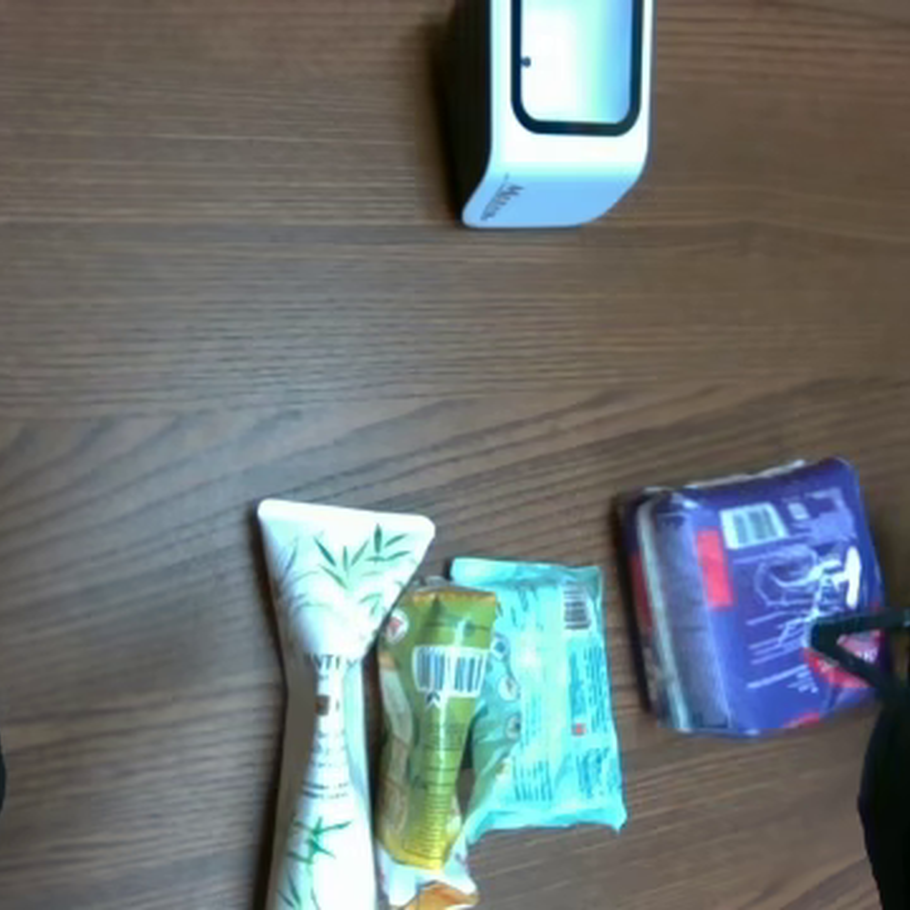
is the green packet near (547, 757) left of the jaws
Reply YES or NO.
NO
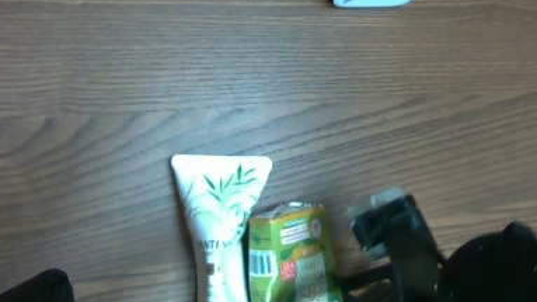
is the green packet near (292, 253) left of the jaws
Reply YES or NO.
YES
